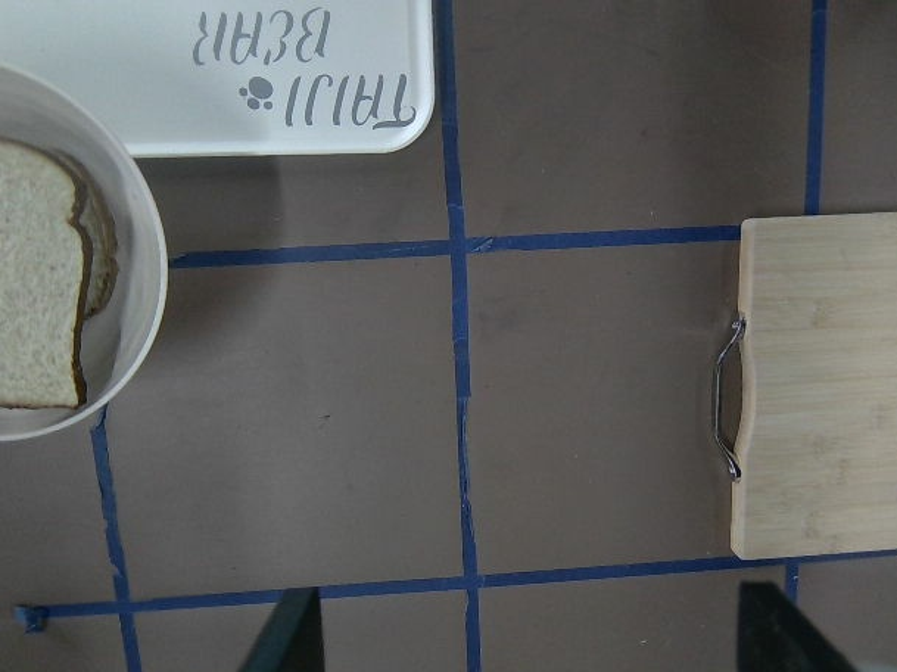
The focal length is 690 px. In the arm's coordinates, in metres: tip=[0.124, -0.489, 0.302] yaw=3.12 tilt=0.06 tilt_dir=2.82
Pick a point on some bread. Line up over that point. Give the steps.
Bread: at (44, 239)
Where the gripper would land: (466, 381)
Gap right in the picture ≈ -0.211 m
Gap up in the picture ≈ 0.095 m
Picture right, in the arm's axes = (cos(yaw), sin(yaw)) = (cos(3.12), sin(3.12)) = (-1.000, 0.022)
Picture up, in the arm's axes = (-sin(yaw), cos(yaw)) = (-0.022, -1.000)
Move = gap right × picture right + gap up × picture up = -0.211 × (-1.000, 0.022) + 0.095 × (-0.022, -1.000) = (0.209, -0.100) m
Goal = tip + move = (0.124, -0.489) + (0.209, -0.100) = (0.333, -0.589) m
Distance to move = √(0.209² + (-0.100)²) = 0.232 m
Lined up before moving (within 0.02 m)? 0.232 ≥ 0.02, so no
